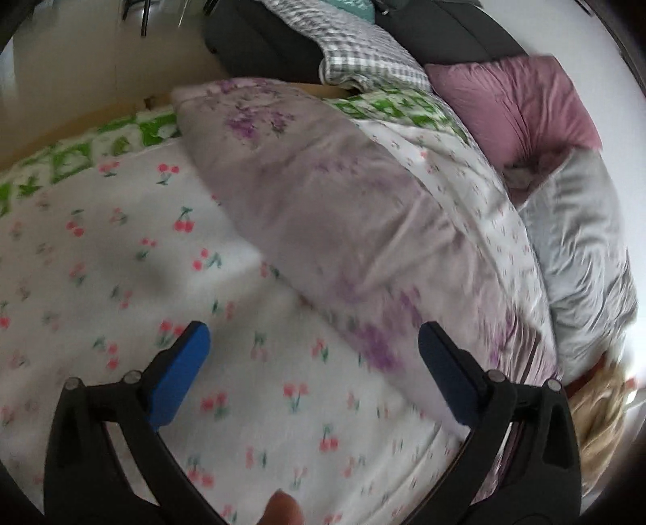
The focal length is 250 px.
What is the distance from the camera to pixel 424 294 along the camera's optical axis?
0.542ft

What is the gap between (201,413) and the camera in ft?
0.300

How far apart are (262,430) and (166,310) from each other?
0.254ft

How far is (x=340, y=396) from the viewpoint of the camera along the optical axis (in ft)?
0.410

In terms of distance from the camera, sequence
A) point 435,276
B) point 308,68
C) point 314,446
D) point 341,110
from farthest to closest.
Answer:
1. point 308,68
2. point 341,110
3. point 435,276
4. point 314,446

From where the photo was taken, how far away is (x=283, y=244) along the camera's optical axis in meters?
0.144

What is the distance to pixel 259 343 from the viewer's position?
122 mm

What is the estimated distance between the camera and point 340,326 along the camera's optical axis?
0.461 feet

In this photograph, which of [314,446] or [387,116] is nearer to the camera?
[314,446]

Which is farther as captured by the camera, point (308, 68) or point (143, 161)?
point (308, 68)

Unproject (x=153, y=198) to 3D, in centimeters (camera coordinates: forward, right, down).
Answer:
(12.1, -9.4, -3.4)

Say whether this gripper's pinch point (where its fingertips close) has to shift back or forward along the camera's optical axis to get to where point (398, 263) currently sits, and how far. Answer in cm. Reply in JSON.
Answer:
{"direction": "forward", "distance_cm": 3.2}

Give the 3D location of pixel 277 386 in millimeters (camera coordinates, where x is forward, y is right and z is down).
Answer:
(114, -19, 67)

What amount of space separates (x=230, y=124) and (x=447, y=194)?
260 mm

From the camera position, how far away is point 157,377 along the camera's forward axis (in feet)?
0.201

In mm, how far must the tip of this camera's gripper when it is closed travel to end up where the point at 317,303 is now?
14

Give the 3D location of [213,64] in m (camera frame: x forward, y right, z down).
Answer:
(0.616, -0.345, -0.664)

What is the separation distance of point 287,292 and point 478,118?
2.353 feet

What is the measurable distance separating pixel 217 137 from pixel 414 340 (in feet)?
0.620

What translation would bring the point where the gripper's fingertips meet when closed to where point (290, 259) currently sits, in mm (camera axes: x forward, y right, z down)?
(14, -13, -33)

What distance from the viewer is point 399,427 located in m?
0.133

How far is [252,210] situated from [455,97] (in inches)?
28.04

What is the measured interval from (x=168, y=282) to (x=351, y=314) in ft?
0.342

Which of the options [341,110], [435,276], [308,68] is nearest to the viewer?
[435,276]

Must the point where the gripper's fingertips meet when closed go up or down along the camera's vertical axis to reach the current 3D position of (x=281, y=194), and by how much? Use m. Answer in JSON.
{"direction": "up", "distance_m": 0.073}

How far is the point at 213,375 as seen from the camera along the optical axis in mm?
104

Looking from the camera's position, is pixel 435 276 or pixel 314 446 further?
pixel 435 276
